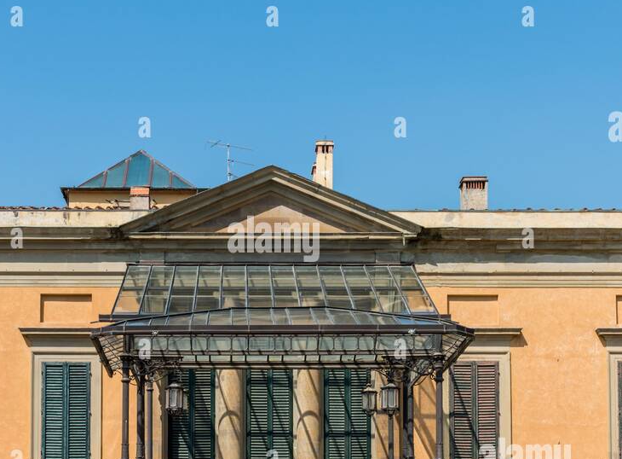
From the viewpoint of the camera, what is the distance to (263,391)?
24.2 meters

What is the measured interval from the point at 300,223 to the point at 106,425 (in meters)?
5.06

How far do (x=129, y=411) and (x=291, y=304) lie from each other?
3315mm

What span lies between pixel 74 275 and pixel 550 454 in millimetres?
9168

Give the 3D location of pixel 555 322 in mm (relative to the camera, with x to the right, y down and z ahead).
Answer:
(4425, 1694, 24416)

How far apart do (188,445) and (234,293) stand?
317 centimetres

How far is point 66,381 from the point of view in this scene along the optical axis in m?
23.8

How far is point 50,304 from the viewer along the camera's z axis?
79.6ft

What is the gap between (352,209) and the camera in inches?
961

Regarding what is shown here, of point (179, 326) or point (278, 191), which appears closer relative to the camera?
point (179, 326)

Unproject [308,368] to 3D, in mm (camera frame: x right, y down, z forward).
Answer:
(-51, 2399, 23186)

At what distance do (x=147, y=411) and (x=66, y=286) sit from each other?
2.75 m

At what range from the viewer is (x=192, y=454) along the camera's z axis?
23.9 m

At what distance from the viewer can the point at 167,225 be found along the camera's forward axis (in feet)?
79.5

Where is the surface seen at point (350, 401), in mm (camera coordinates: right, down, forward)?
(719, 3114, 24276)

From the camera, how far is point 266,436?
79.0 feet

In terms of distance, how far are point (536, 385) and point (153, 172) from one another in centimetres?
1770

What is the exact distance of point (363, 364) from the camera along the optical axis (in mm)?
22263

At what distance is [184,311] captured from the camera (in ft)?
70.6

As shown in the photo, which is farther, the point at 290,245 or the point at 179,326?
the point at 290,245
